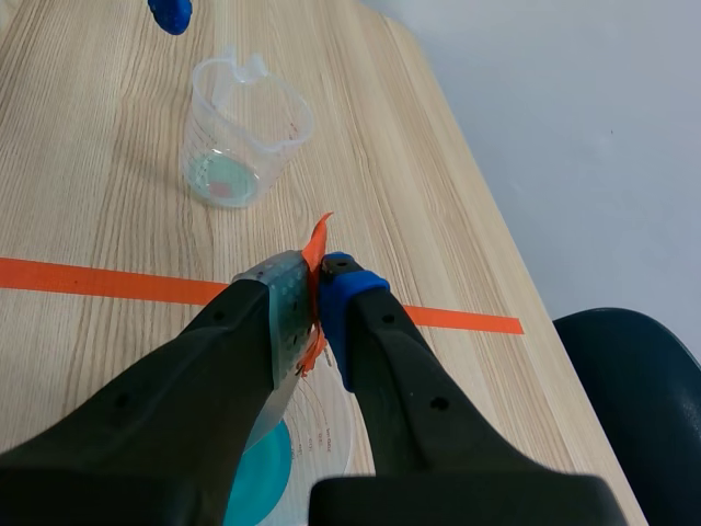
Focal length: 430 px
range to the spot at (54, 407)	0.221 m
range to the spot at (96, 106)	0.347 m
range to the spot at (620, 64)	0.764 m
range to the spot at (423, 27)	0.837 m
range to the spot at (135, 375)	0.069 m
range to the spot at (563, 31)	0.763 m
